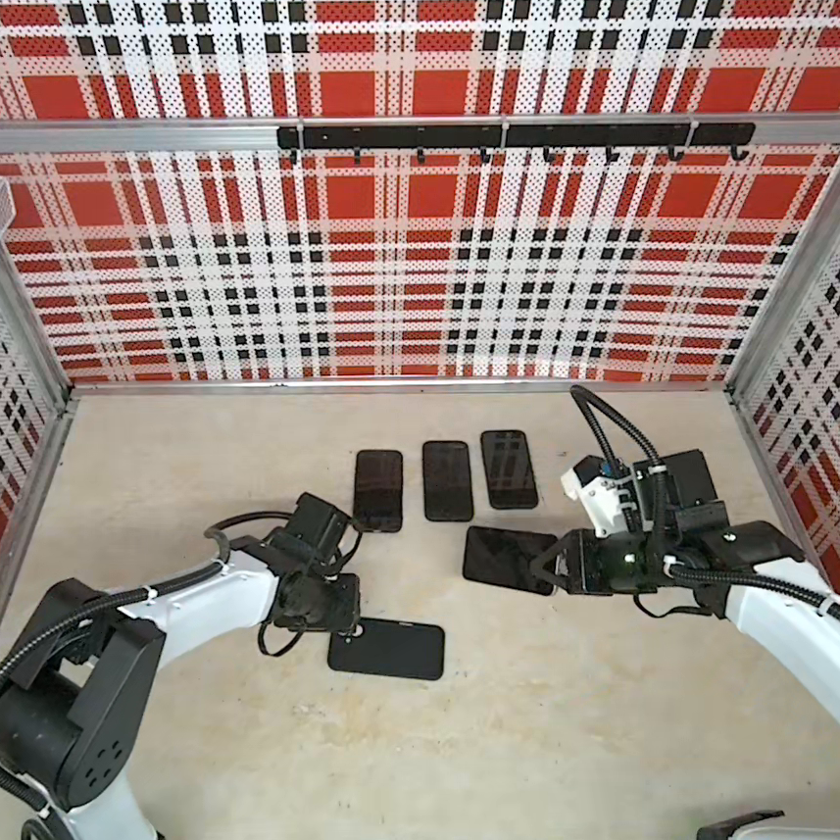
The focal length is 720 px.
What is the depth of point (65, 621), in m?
0.479
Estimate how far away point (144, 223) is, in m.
1.036
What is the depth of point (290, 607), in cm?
70.1
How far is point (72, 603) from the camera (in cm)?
49.9
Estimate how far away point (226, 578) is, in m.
0.618
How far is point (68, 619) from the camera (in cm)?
49.2
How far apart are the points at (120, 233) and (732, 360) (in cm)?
101.8
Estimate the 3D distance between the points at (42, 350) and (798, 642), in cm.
110.3
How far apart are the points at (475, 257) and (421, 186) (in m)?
0.151
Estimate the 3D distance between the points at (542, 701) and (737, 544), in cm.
38.8
